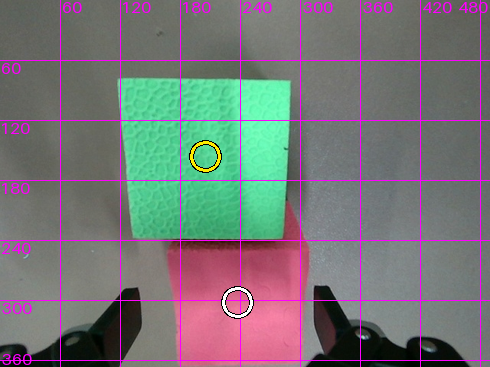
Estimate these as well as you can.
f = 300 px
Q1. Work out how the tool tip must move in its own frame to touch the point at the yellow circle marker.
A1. The point at the yellow circle marker is 0.5cm left, 7.6cm up and 4.5cm back.

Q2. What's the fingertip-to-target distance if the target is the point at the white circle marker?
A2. 3.6cm in a straight line.

